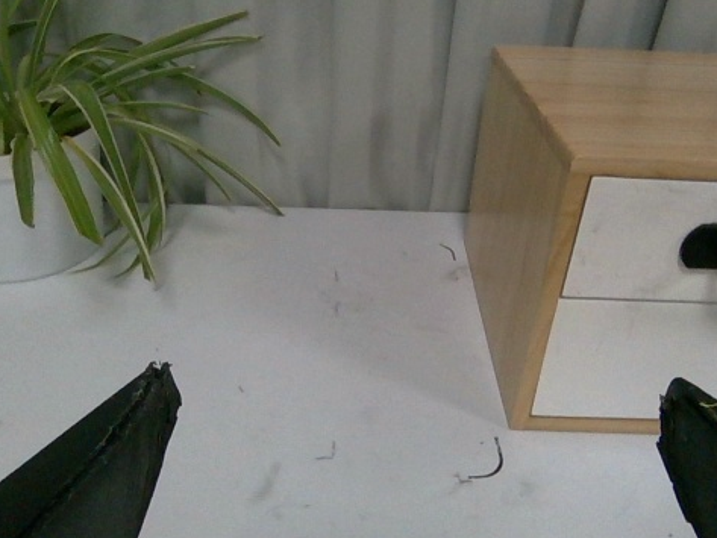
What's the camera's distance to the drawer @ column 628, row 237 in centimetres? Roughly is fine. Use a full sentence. The drawer @ column 628, row 237 has a depth from the camera of 34 centimeters.
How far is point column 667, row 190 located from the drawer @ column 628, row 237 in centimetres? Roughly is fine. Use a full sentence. From point column 667, row 190 to the drawer @ column 628, row 237 it is 3 centimeters.
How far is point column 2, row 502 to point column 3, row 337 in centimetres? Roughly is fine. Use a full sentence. Going straight from point column 2, row 502 to point column 3, row 337 covers 50 centimeters.
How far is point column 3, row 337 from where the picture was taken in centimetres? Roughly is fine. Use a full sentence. By my estimate, point column 3, row 337 is 50 centimeters from the camera.
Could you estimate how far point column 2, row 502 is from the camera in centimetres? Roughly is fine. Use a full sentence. The camera is separated from point column 2, row 502 by 7 centimeters.
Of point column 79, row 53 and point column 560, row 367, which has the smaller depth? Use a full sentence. Between point column 79, row 53 and point column 560, row 367, the one closer to the camera is point column 560, row 367.
